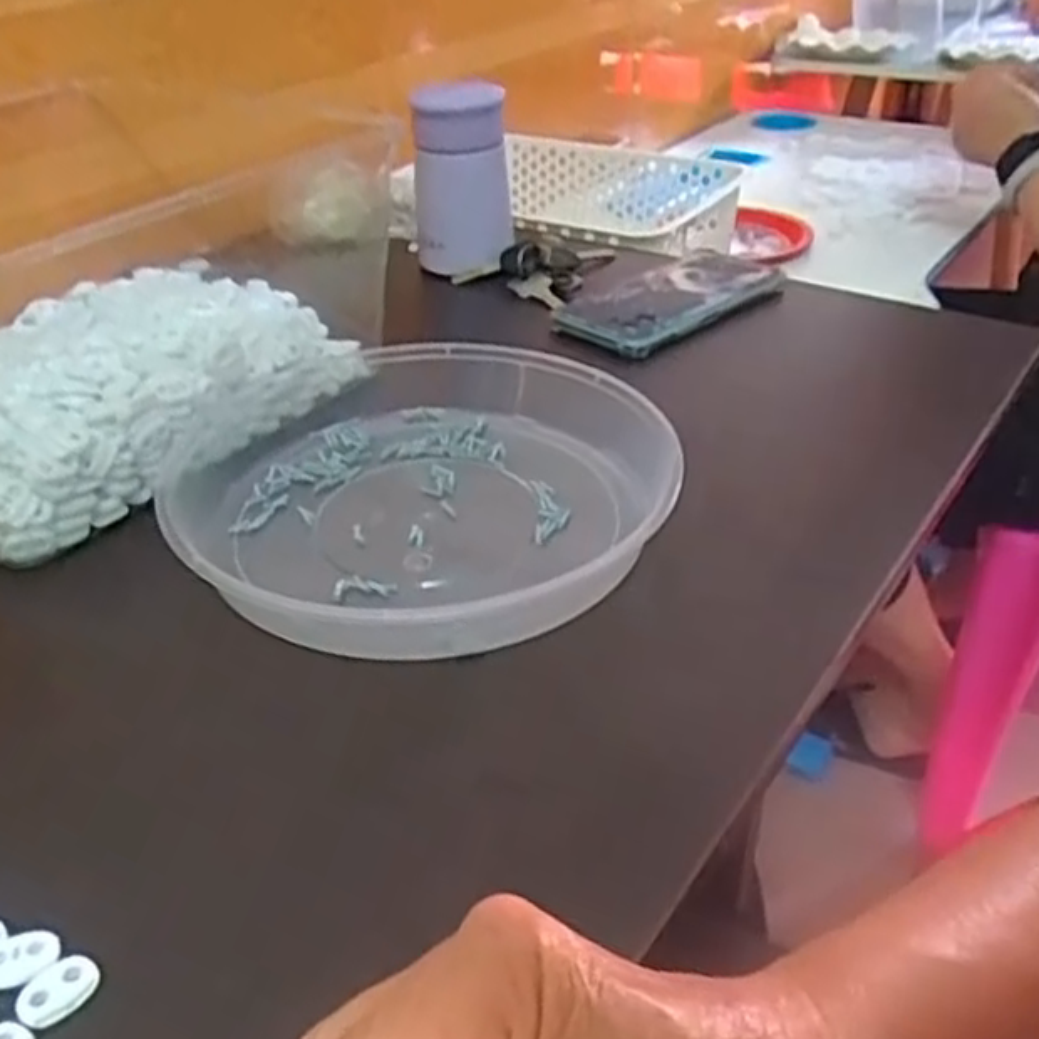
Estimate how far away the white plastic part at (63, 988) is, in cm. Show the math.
Opposite edges: (19, 1021), (95, 963)
True size ≈ 2.8 cm
Size in the image = √((95 − 19)² + (1021 − 963)²) = 96 px
Focal length ≈ 1050 px
Distance from the camera = focal length × true size ÷ size in the image = 1050 × 2.8 ÷ 96 = 30.6 cm
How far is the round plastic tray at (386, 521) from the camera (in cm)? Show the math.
Opposite edges: (153, 501), (676, 501)
True size ≈ 25.3 cm
Size in the image = 676 − 153 = 523 px
Distance from the camera = focal length × true size ÷ size in the image = 1050 × 25.3 ÷ 523 = 50.8 cm
